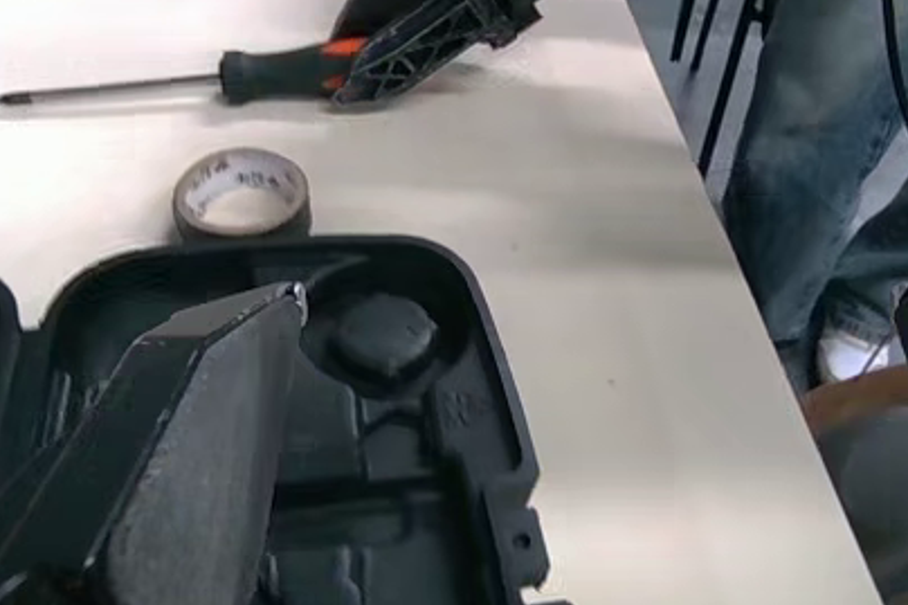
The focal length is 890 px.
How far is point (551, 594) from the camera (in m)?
0.249
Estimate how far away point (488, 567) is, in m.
0.239
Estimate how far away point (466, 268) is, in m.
0.305
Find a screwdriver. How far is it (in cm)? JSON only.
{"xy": [313, 70], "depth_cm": 39.0}
